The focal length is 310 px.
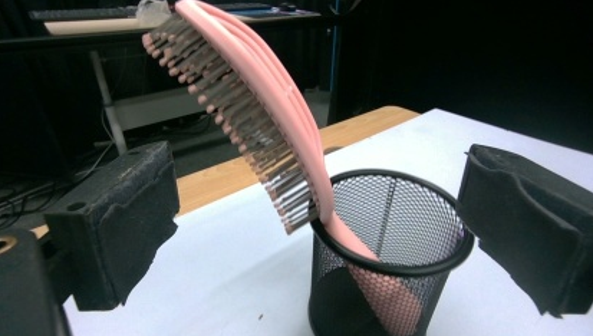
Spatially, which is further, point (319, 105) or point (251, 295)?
point (319, 105)

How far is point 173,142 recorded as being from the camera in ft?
6.347

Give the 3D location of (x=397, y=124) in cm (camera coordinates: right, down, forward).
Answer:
(18.5, -8.1, 57.6)

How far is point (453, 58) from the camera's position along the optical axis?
1178mm

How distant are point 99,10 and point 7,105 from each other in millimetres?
520

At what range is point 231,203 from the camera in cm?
34.4

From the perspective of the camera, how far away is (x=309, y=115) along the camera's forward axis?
7.08 inches

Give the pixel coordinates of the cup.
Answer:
[391, 256]

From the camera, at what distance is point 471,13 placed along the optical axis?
42.46 inches

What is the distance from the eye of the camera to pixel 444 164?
1.368ft

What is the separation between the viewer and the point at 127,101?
1.502 m

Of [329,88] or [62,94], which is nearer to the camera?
[62,94]

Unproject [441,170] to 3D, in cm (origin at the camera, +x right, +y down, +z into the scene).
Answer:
(18.9, 0.3, 40.5)

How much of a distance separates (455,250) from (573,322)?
161 millimetres

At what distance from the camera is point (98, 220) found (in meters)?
0.062

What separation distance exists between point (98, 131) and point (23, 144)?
0.311 m

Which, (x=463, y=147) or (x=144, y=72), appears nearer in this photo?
(x=463, y=147)

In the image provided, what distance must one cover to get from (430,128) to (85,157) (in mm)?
1876
